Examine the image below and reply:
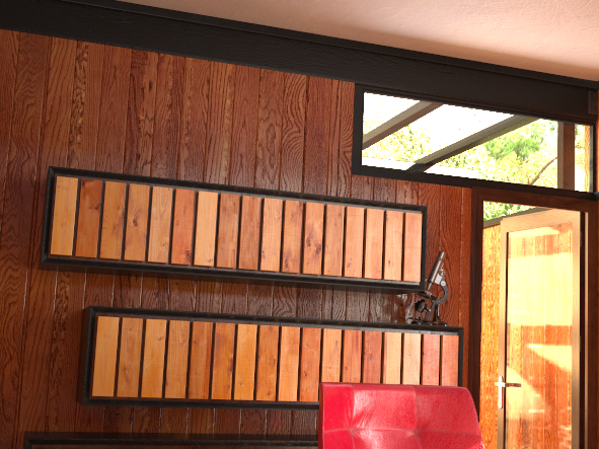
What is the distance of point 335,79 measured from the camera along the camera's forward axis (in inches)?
171

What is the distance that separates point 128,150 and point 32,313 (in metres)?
0.81

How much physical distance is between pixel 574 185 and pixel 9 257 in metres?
2.84

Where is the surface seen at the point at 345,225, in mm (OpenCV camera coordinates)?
(202, 5, 3962)

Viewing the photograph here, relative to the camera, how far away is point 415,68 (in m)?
4.49

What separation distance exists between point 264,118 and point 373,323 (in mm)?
1092

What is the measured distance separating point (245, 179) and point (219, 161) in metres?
0.15

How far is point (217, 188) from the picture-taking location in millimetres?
3807

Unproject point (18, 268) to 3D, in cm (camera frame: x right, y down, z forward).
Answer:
(-117, 18, 381)

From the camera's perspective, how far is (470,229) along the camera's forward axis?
176 inches

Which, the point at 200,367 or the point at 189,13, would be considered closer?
the point at 200,367

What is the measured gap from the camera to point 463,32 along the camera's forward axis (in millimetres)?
4207

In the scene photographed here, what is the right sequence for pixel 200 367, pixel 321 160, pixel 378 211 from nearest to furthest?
pixel 200 367
pixel 378 211
pixel 321 160

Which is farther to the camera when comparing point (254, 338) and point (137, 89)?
point (137, 89)

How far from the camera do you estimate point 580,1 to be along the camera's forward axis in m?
3.78

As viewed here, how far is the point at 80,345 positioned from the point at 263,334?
2.56 ft

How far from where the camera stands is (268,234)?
3819 millimetres

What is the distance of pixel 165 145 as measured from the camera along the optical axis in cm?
406

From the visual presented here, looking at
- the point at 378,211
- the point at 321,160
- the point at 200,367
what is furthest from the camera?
the point at 321,160

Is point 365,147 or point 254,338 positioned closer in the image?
point 254,338

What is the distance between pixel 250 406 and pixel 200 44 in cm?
166

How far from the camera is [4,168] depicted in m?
3.84

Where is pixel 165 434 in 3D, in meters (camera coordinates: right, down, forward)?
(-0.57, 0.89, 3.83)
